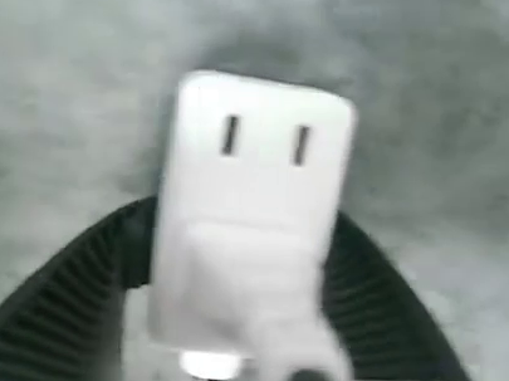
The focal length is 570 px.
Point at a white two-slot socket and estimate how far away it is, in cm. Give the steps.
Pixel: (259, 149)
Opposite edges: (160, 204), (331, 233)
Span in the image = sqrt((331 - 160)**2 + (233 - 204)**2) = 173 px
Real span ~ 3.2 cm
Depth = focal length * real span / span in the image = 570 * 3.2 / 173 = 10.5 cm
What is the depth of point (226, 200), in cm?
10.2
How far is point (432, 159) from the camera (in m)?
0.12
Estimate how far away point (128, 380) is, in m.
0.14
